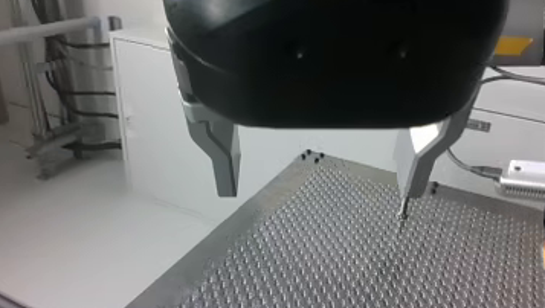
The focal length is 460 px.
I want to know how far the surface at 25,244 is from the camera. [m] About 1.76 metres.
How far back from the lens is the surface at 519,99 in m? About 1.19 metres.
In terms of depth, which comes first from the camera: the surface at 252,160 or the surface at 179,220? The surface at 252,160.
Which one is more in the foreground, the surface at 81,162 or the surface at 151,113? The surface at 151,113.
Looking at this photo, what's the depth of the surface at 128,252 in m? About 1.75 metres.
